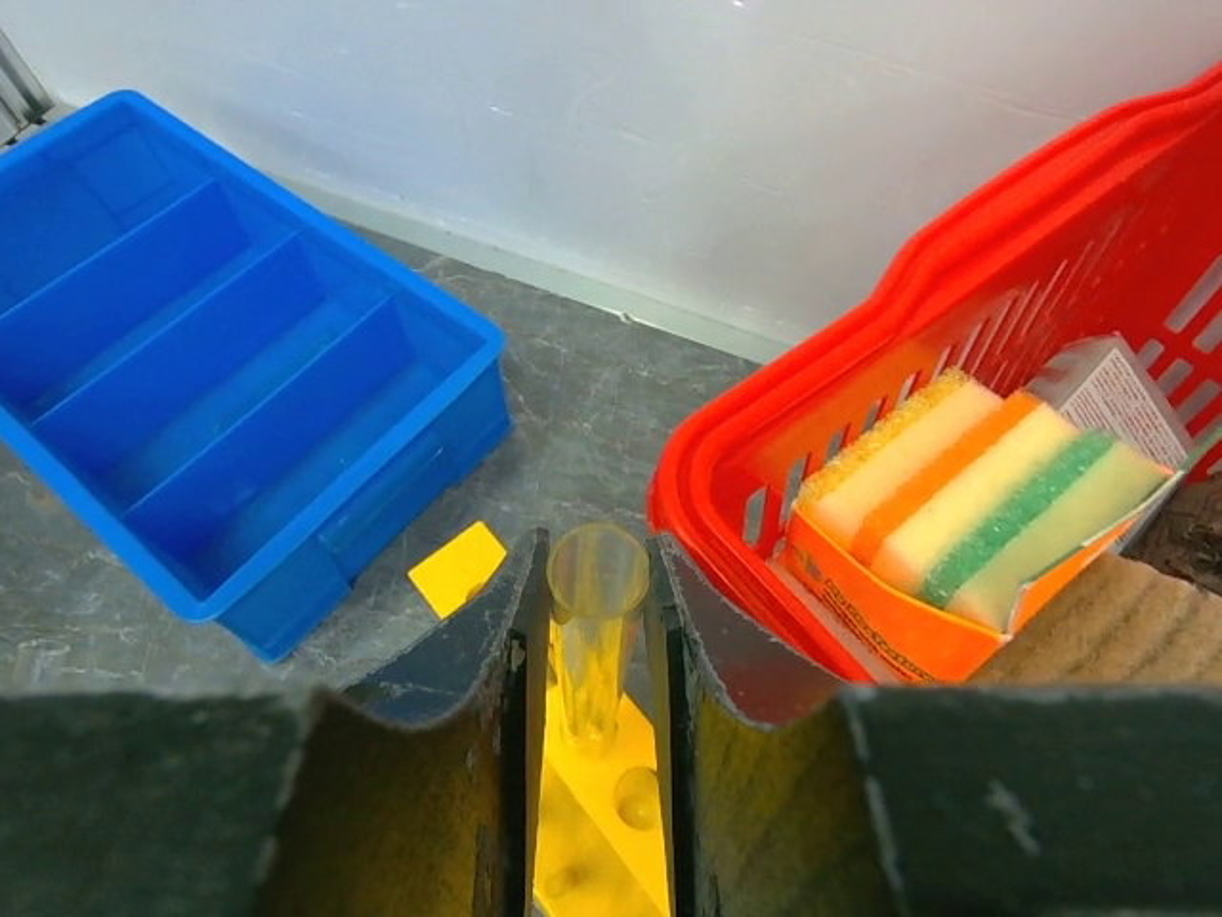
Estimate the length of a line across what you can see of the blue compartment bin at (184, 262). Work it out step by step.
Real size ≈ 19.7 cm
Edge pixels: (57, 492), (328, 220)
Size in pixels = √((328 - 57)² + (492 - 220)²) = 384 px
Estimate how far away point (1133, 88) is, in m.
0.311
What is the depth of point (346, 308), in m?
0.489
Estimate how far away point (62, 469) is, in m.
0.345
